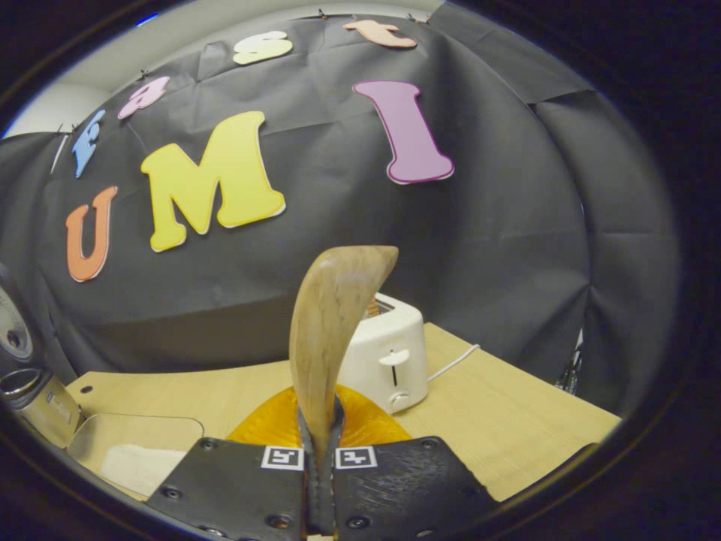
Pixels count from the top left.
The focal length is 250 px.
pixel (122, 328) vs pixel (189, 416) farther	Pixel (122, 328).
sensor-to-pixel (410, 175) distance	17.5 inches.
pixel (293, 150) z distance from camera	16.9 inches.
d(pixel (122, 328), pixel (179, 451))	17.6 inches.
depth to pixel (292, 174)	17.0 inches.
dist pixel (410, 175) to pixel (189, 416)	25.2 inches.
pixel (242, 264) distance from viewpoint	17.3 inches.
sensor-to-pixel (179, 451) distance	6.8 inches.
